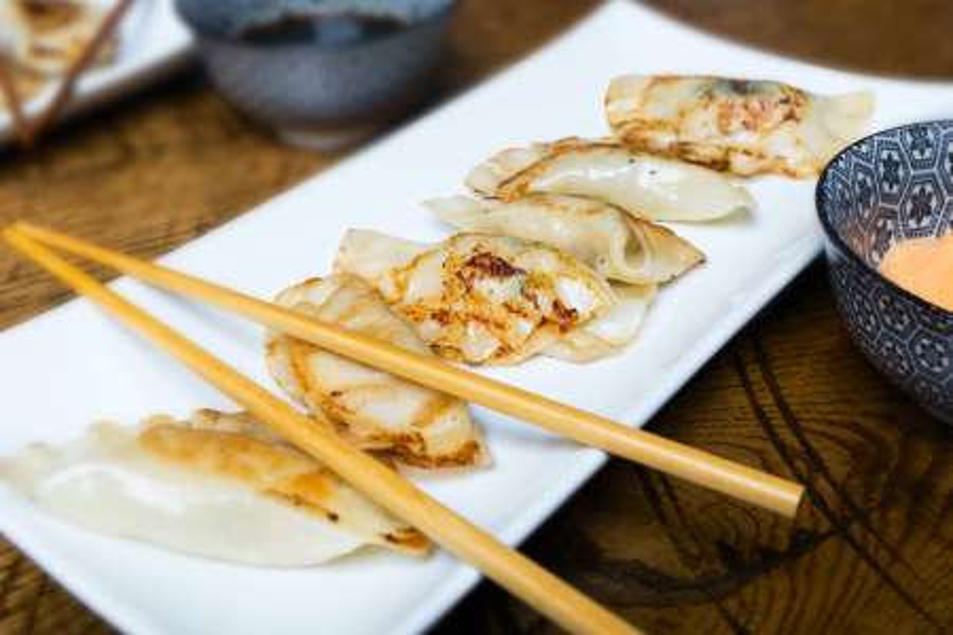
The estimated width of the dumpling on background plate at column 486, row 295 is 4cm.
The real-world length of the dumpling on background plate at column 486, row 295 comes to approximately 9cm.
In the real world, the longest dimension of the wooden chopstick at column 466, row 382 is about 21cm.
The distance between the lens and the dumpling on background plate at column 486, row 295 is 46cm.
